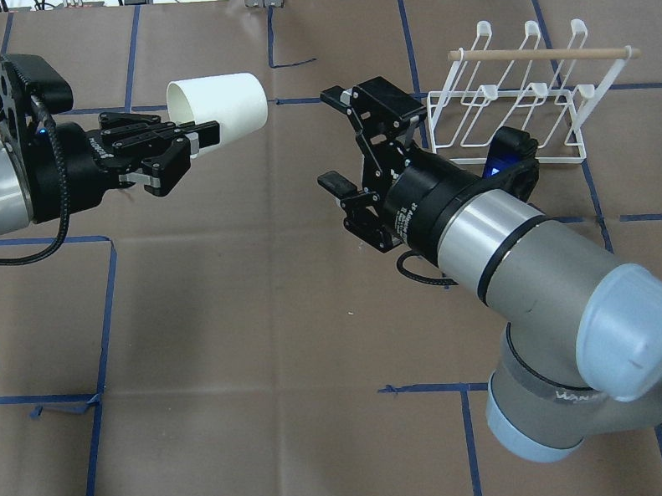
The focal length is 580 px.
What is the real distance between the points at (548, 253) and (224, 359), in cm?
51.6
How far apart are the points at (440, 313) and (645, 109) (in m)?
0.496
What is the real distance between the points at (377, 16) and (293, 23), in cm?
15.1
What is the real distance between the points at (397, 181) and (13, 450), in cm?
62.7
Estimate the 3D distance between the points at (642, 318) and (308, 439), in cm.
50.1
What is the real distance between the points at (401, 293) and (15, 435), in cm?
56.1
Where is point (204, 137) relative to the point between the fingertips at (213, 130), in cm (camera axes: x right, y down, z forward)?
-0.7, 1.0, -2.0
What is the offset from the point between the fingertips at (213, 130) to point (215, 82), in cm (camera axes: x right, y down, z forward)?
0.0, -5.3, 2.3
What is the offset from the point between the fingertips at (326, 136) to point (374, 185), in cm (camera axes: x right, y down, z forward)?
3.5, 5.1, -5.3
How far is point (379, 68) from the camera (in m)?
1.000
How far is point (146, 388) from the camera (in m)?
0.797
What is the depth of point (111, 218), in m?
0.909
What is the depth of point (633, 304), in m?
0.339
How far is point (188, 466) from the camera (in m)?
0.752
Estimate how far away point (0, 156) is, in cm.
43.8
